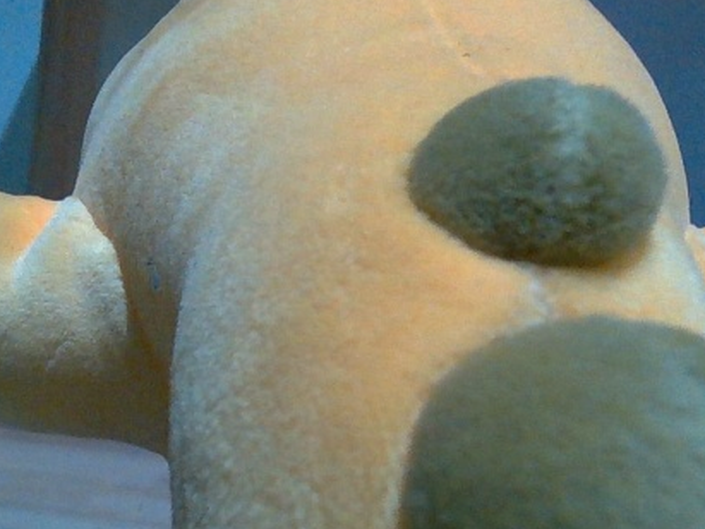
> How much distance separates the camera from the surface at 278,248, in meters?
Somewhere near 0.069 m.
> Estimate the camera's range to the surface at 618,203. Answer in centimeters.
I'd say 5.9 cm.
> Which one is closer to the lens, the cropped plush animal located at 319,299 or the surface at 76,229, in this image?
The cropped plush animal located at 319,299.
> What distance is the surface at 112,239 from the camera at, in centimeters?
It's 11.6 cm away.
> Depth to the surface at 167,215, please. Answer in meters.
That's 0.098 m.
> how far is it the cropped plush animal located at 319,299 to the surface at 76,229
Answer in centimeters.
~7.4 cm
